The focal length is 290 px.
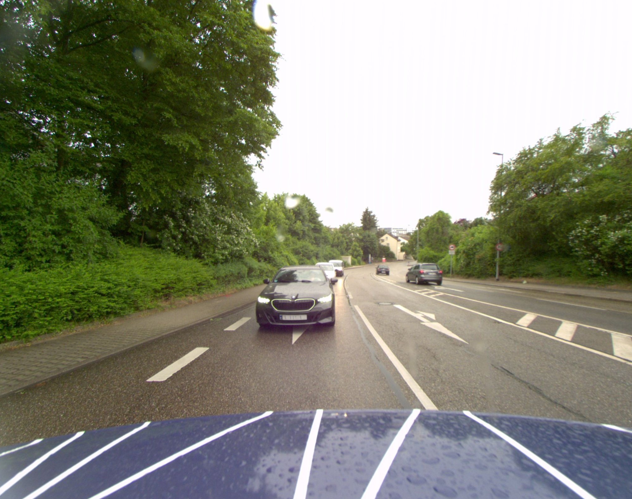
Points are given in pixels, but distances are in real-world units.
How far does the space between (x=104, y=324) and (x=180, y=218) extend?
20.1 feet

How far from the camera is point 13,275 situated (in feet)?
17.3

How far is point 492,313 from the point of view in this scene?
8907 mm

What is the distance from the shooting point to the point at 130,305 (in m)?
7.44

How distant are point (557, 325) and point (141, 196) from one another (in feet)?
41.5

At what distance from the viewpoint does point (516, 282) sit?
20.8 metres

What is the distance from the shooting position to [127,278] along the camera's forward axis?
7681mm

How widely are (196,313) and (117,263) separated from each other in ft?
8.78

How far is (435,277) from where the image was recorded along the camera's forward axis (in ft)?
62.0

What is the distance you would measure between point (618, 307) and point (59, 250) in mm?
17353

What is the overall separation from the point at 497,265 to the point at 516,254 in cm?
199

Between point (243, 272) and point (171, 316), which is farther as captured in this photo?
point (243, 272)

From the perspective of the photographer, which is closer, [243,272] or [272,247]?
[243,272]

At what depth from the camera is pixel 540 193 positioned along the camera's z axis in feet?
66.0

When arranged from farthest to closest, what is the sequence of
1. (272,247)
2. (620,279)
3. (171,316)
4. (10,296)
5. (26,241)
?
1. (272,247)
2. (620,279)
3. (171,316)
4. (26,241)
5. (10,296)

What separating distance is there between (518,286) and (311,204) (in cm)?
4926

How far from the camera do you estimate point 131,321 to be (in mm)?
7589

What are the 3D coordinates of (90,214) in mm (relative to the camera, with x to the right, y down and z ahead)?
(-5586, -854, 7276)

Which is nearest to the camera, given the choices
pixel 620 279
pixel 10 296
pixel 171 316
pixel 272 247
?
pixel 10 296

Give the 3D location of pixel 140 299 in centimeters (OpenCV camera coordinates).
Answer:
(-475, 137, 777)

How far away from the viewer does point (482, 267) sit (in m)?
25.1

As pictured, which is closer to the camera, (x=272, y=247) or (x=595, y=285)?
(x=595, y=285)

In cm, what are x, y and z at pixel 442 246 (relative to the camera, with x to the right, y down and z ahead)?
(2072, -39, 4670)
